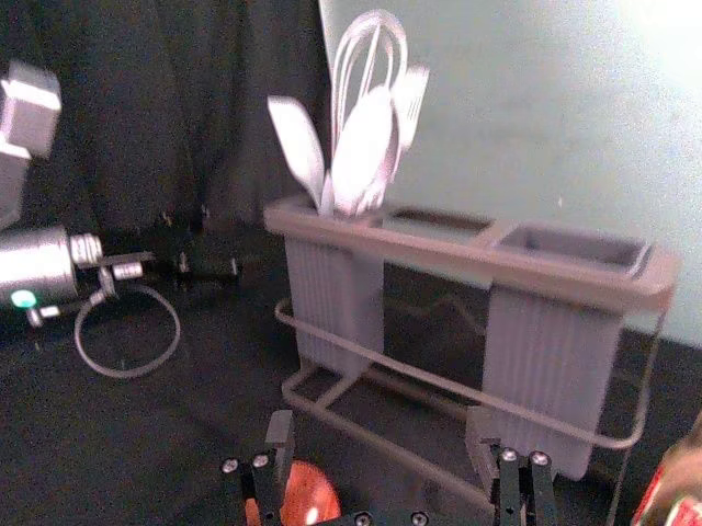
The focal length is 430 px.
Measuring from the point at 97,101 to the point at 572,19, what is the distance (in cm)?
75.3

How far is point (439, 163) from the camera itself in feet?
2.78

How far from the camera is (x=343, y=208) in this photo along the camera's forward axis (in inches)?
10.46

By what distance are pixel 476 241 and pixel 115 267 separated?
29.3 cm

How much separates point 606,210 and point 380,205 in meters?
0.55

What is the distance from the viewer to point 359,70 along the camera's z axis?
89.4 centimetres

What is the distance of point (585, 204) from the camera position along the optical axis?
2.291 ft

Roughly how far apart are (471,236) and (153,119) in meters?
0.71

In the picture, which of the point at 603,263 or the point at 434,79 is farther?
the point at 434,79

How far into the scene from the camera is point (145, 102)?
29.57 inches

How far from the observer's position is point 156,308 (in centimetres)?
50.3

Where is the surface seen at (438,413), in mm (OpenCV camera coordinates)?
(68, 116, 333)

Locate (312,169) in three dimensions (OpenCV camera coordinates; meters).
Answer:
(-0.027, -0.068, 0.311)

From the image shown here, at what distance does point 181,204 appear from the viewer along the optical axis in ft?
2.79

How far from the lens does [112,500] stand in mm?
279

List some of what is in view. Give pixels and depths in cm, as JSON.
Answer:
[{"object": "wooden spoon", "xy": [313, 496], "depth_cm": 23.7}]

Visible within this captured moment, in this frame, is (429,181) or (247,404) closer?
(247,404)

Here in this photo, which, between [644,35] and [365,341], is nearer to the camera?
[365,341]
